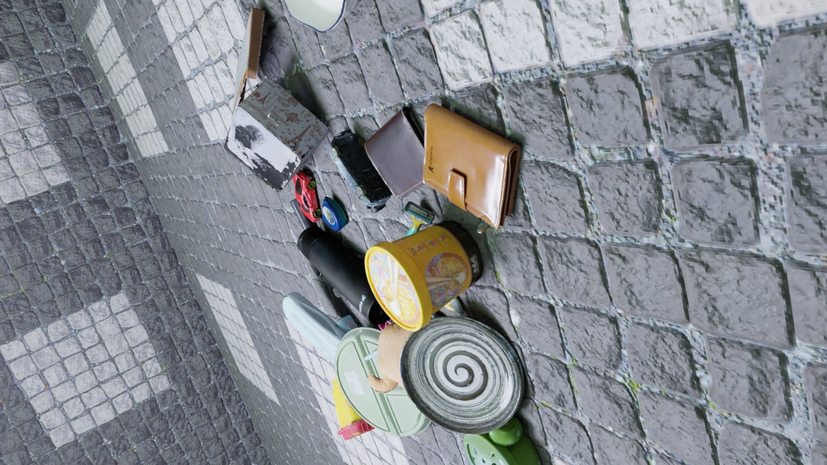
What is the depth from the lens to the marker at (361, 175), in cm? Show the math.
Edge pixels: (340, 132), (379, 210)
Physical size parallel to the image plane ≈ 13.2 cm
Size in the image = sqrt((379 - 340)^2 + (210 - 132)^2) = 87 px
Focal length ≈ 590 px
Distance = focal length * physical size / size in the image = 590 * 13.2 / 87 = 89.5 cm
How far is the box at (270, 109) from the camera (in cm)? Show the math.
Edge pixels: (251, 9), (322, 140)
Physical size parallel to the image plane ≈ 24.8 cm
Size in the image = sqrt((322 - 251)^2 + (140 - 9)^2) = 149 px
Distance = focal length * physical size / size in the image = 590 * 24.8 / 149 = 98.2 cm
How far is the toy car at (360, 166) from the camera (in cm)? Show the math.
Edge pixels: (340, 132), (380, 209)
Physical size parallel to the image plane ≈ 12.6 cm
Size in the image = sqrt((380 - 340)^2 + (209 - 132)^2) = 87 px
Distance = focal length * physical size / size in the image = 590 * 12.6 / 87 = 85.4 cm
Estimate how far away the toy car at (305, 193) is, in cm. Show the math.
Edge pixels: (302, 169), (311, 222)
Physical size parallel to the image plane ≈ 9.9 cm
Size in the image = sqrt((311 - 302)^2 + (222 - 169)^2) = 54 px
Distance = focal length * physical size / size in the image = 590 * 9.9 / 54 = 108.2 cm
